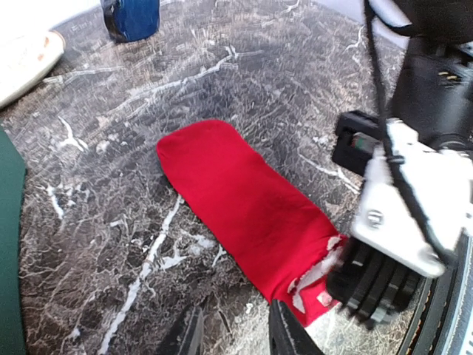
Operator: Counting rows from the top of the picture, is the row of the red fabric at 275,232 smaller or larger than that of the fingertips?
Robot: smaller
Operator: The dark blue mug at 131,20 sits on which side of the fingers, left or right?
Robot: left
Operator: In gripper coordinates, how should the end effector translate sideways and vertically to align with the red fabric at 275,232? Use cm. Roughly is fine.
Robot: right 3 cm and down 3 cm
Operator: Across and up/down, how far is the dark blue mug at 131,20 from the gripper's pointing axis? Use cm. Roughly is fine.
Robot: left 14 cm and up 17 cm
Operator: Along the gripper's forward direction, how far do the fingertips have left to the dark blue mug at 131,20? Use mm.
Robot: 292 mm
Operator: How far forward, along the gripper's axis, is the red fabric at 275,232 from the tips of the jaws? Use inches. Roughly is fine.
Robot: 4 in
